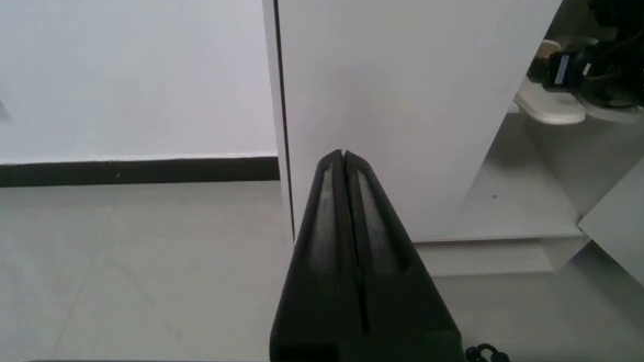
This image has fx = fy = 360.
### What distance separates point (460, 188) from the camera?
39.6 cm.

### How far does the camera sit from point (290, 58)?
26.7 cm.

### Point (527, 90) and point (460, 188): distance?
12.6 cm.

### Can you measure point (290, 58) to point (172, 355)?
44.3 cm.

### Between point (527, 90) and point (172, 355), what's closest to the camera?
Point (527, 90).

### Can you tell how far point (225, 237) is from the camera?
60.2 cm.

